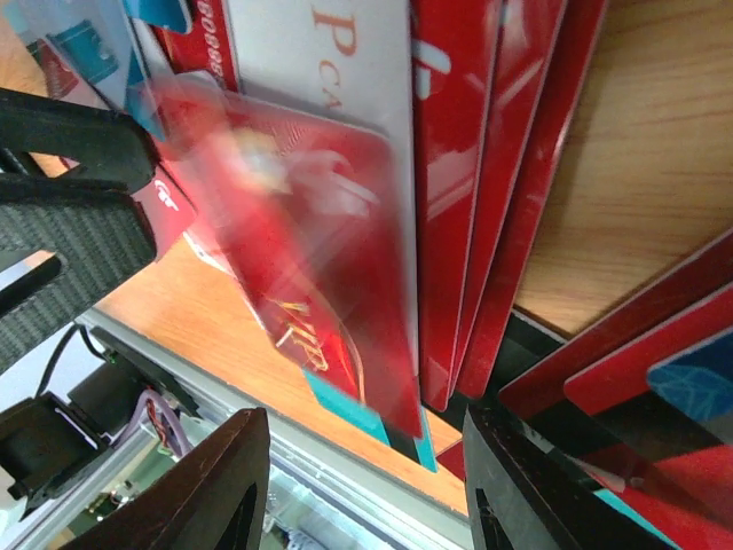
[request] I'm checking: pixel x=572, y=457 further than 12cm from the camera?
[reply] no
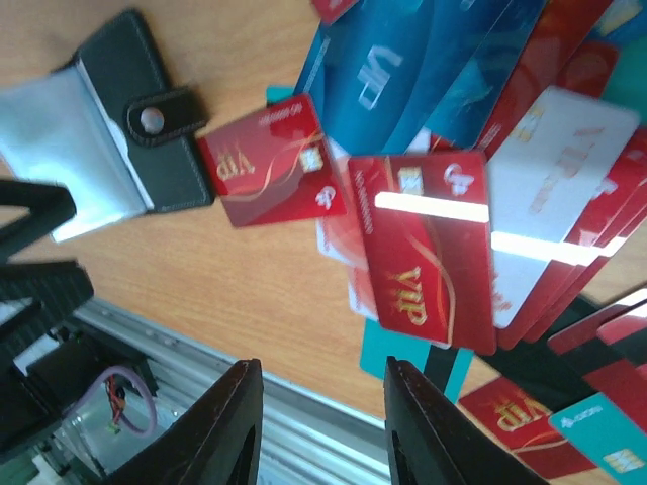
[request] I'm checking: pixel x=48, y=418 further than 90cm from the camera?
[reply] no
